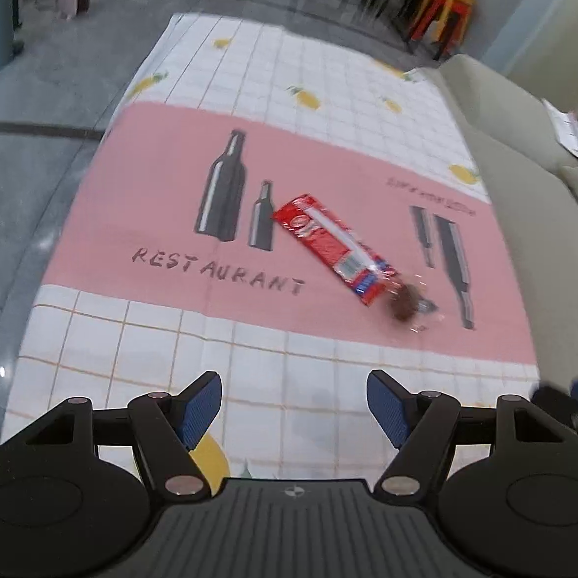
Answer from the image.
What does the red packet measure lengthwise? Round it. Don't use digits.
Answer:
fourteen centimetres
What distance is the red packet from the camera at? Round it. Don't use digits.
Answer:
thirty-eight centimetres
